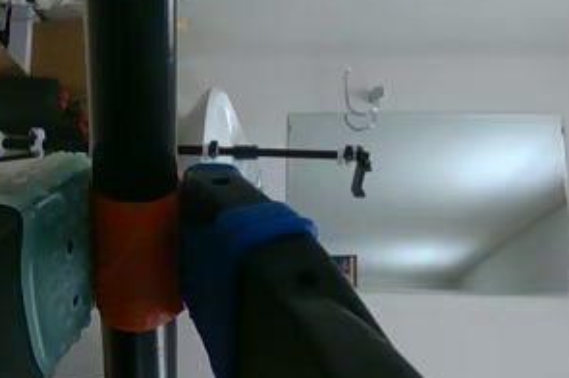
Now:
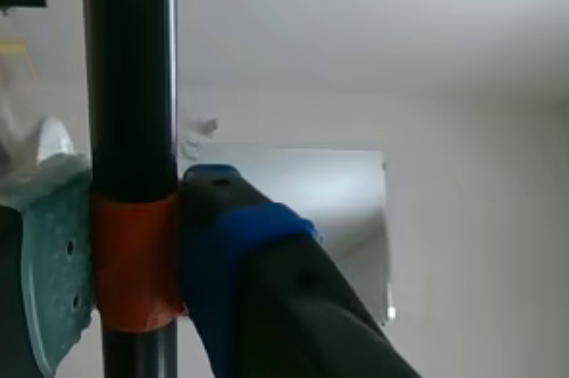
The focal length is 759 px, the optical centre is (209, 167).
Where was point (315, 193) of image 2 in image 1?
[488, 162]
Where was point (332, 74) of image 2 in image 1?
[504, 35]
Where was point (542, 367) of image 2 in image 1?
out of view
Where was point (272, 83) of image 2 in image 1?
[439, 49]
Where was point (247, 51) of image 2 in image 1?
[413, 14]
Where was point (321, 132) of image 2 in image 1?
[492, 97]
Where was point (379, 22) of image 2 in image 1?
out of view
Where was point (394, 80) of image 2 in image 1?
out of view
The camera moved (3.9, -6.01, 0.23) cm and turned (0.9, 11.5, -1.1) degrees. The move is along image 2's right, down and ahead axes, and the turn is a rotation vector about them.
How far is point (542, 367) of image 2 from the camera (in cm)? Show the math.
Same point in image 1: out of view, so can't triangulate
Depth by eye ~ 260.7 cm
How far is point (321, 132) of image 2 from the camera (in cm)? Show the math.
Same point in image 1: (492, 97)
Lens distortion: small
Corrected for the turn = (492, 97) rotated by (-0.9, -11.5, 1.1) degrees = (329, 116)
Shift in y = 116 - 132 = -16 px
Pixels from centre = 116 - 167 = -51 px
Depth = (focal length * move down - pixels from centre * move ahead) / shift = (759 * (-6.01) - (-51) * 0.23) / (-16) = (-4561.59 - (-11.73)) / (-16) = -4549.86 / (-16) = 284.4 cm
